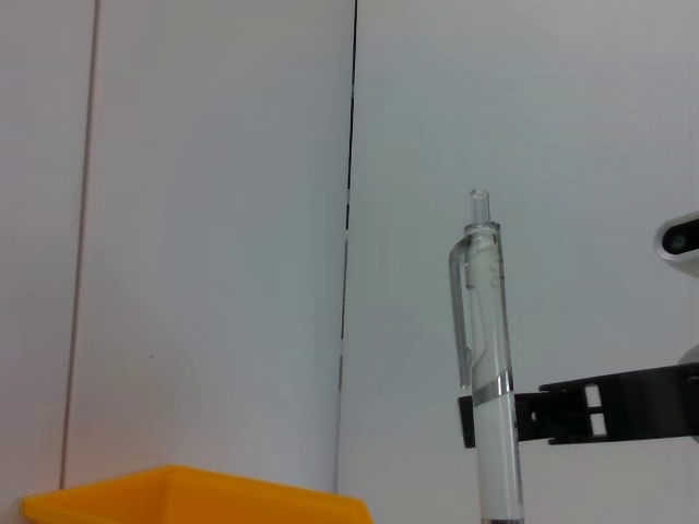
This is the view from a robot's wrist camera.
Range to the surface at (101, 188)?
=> About 491 mm.
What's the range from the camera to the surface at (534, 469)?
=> About 706 mm.
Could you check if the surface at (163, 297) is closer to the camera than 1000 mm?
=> Yes.
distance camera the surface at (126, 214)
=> About 512 mm.
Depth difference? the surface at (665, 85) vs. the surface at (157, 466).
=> About 126 mm.
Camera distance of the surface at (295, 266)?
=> About 725 mm.
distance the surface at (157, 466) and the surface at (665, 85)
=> About 600 mm.
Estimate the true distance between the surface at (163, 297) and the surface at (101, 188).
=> About 106 mm.
